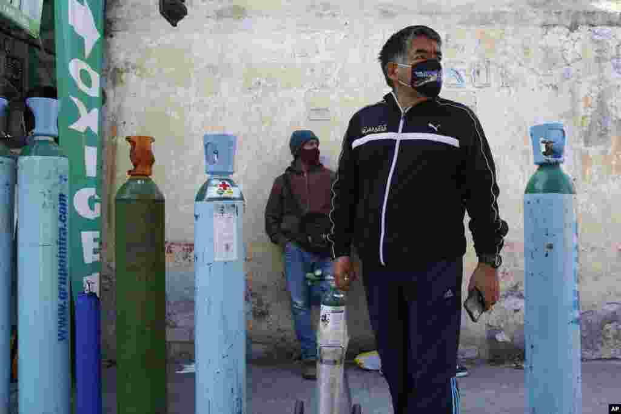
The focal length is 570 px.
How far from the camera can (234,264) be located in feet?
9.70

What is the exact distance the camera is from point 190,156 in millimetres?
4863

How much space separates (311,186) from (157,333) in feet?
6.38

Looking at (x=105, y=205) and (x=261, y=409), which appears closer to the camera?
(x=261, y=409)

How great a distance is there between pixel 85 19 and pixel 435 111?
3.01 meters

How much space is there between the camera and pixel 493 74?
481 centimetres

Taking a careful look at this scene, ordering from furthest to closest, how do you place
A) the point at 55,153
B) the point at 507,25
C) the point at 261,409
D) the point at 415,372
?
the point at 507,25 → the point at 261,409 → the point at 55,153 → the point at 415,372

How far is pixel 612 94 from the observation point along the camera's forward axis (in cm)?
480

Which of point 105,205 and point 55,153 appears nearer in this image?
point 55,153

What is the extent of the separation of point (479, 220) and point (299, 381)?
2335 millimetres

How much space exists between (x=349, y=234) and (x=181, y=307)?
254 centimetres

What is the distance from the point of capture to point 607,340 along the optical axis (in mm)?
4773

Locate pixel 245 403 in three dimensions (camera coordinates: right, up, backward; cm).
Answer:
(-35, -105, -300)

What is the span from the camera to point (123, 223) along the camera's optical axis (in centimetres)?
304

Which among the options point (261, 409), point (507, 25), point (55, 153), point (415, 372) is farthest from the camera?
point (507, 25)

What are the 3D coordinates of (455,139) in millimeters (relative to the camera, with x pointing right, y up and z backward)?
(634, 296, -2469)

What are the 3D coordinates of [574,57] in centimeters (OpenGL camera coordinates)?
(224, 127, -481)

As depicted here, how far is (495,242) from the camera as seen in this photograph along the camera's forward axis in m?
2.47

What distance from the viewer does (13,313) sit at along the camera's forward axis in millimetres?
3285

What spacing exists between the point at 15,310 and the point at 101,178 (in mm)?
1332

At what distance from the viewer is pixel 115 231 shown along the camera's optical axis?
121 inches

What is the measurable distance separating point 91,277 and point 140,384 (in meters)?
1.40

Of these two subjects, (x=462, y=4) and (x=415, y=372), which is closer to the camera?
(x=415, y=372)
